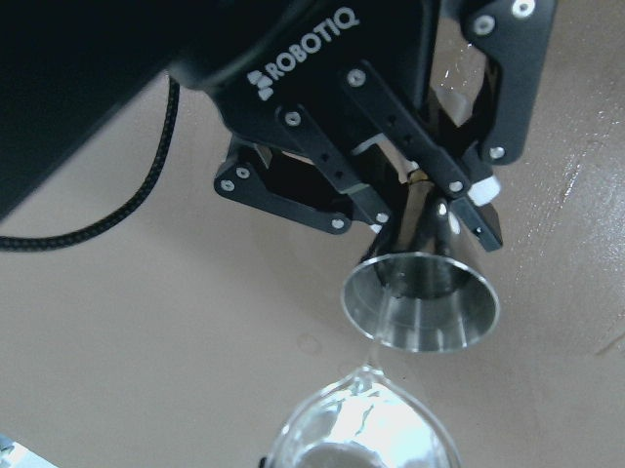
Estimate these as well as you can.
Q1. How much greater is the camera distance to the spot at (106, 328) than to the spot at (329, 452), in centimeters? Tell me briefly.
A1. The spot at (106, 328) is farther by 50.1 centimetres.

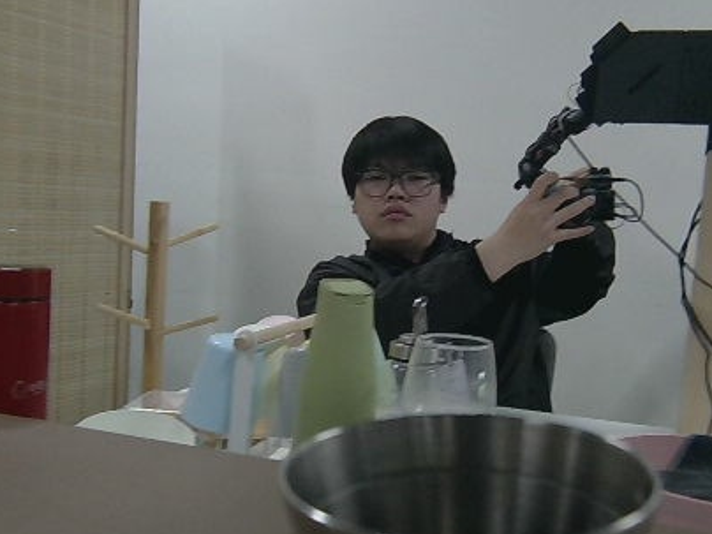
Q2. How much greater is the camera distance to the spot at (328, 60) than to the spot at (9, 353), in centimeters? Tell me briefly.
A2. The spot at (328, 60) is farther by 176.2 centimetres.

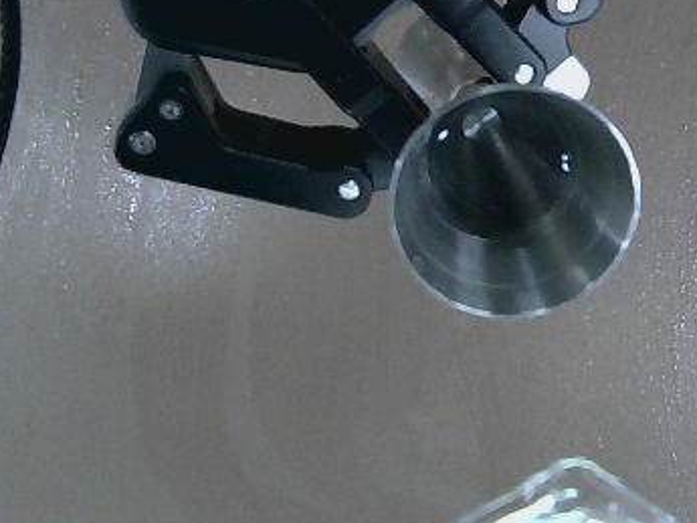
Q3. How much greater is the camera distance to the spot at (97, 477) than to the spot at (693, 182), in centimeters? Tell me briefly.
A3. The spot at (97, 477) is farther by 7.9 centimetres.

